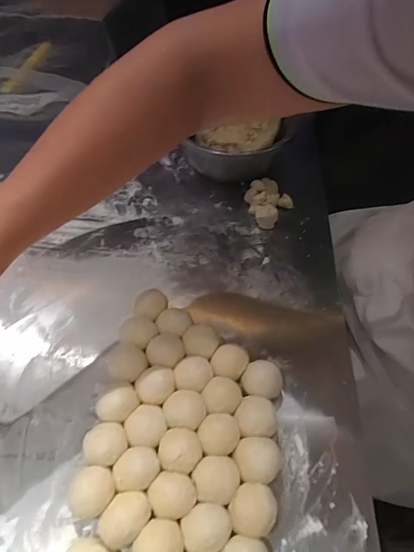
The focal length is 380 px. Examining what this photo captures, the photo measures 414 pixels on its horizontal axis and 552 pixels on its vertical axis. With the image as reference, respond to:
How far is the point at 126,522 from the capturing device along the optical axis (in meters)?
0.324

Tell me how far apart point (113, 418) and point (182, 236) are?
0.287 m

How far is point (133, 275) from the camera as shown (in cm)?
53.1

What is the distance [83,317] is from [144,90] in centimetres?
29.6

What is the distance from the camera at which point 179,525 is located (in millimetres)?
337

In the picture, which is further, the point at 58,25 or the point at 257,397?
the point at 58,25

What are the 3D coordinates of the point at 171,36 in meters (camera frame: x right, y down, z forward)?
(-0.027, -0.185, 0.294)

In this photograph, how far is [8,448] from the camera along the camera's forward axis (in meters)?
0.395

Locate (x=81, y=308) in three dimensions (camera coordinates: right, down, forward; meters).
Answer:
(-0.161, 0.042, 0.491)

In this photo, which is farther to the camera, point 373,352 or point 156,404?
point 373,352

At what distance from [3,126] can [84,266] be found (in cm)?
41.6

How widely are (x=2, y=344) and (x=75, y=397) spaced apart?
0.120 meters

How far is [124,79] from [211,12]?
0.286 ft

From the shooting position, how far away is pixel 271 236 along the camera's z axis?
57.7 cm

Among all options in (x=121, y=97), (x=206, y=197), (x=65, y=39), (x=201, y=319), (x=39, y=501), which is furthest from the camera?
(x=65, y=39)

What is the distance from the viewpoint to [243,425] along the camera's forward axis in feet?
1.257

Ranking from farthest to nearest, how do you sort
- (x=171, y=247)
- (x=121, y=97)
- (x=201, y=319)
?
(x=171, y=247) → (x=201, y=319) → (x=121, y=97)

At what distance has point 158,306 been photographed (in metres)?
0.461

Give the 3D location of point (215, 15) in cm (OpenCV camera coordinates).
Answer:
(0.7, -20.1, 29.5)

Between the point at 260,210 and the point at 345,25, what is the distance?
344 mm

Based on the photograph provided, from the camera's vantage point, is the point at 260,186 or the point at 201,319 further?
the point at 260,186

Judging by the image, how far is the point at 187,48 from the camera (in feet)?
0.946

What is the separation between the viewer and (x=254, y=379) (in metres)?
0.410
